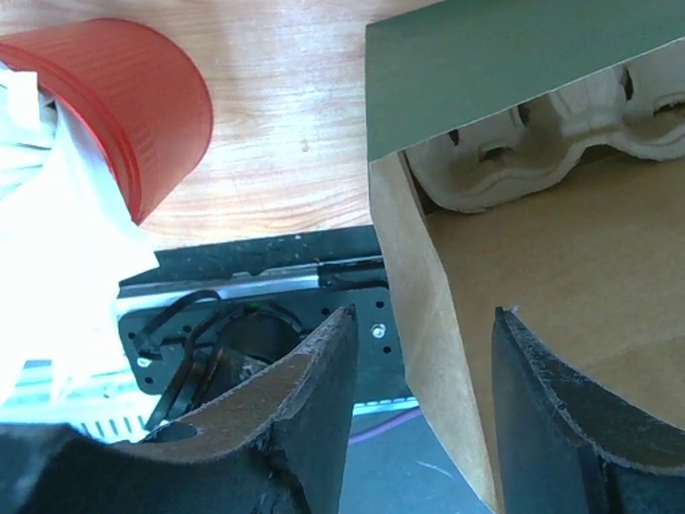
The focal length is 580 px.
Would you say the spot at pixel 225,26 sits under 50 cm away from the camera? -> yes
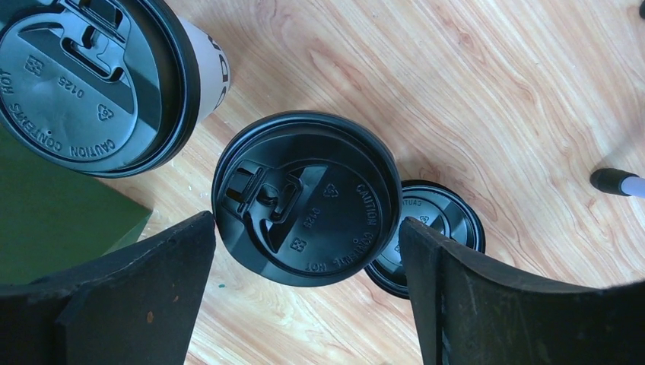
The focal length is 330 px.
Would you say the spot at pixel 188,249 sits under 30 cm away from the camera? -> yes
